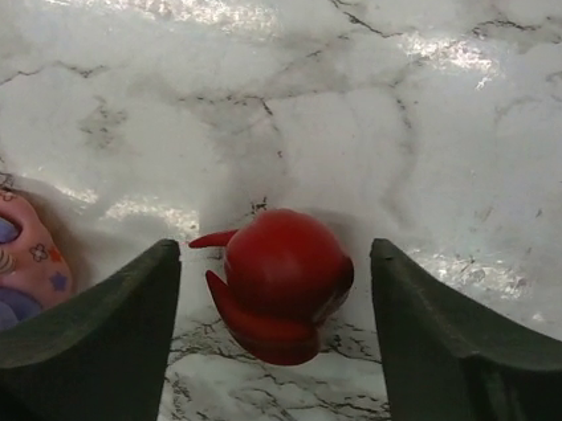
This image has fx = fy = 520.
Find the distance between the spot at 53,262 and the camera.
0.165 m
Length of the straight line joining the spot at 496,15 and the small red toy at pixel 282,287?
0.104 m
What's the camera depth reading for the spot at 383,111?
0.162 m
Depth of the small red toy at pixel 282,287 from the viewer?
0.137 m
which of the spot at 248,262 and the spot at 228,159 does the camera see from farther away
the spot at 228,159
